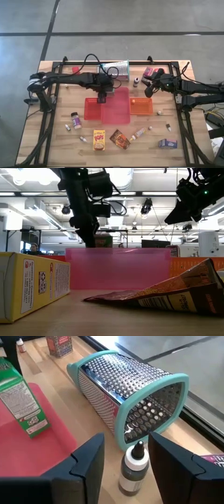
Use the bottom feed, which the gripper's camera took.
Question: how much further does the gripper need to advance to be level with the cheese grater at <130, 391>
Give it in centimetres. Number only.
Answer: 15.2

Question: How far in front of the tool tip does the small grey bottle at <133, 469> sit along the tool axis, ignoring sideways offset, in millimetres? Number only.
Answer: 73

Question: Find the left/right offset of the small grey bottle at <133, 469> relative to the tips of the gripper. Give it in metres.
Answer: 0.013 to the right

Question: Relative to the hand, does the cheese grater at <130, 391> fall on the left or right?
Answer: right

